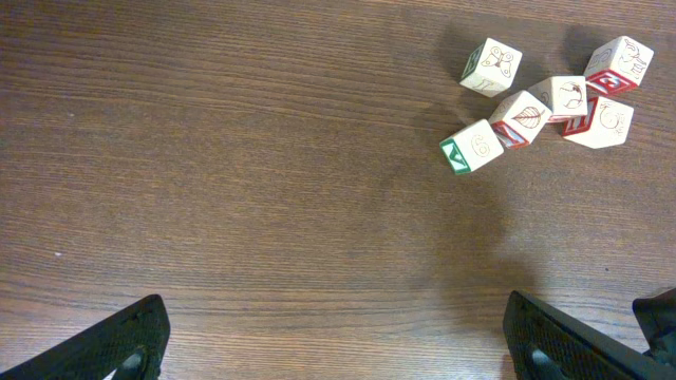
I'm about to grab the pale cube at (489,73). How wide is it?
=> 1.5 inches
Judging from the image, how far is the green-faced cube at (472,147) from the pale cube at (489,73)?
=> 2.3 inches
